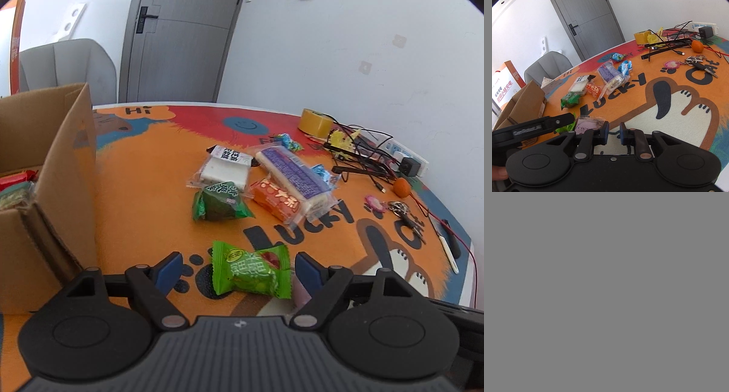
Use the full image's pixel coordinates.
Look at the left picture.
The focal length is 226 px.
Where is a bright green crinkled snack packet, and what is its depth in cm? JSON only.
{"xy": [252, 270], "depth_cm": 15.0}
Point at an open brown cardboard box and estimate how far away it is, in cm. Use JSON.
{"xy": [57, 168], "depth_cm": 8.5}
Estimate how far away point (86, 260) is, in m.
0.10
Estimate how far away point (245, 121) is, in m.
0.46
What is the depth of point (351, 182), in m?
0.36
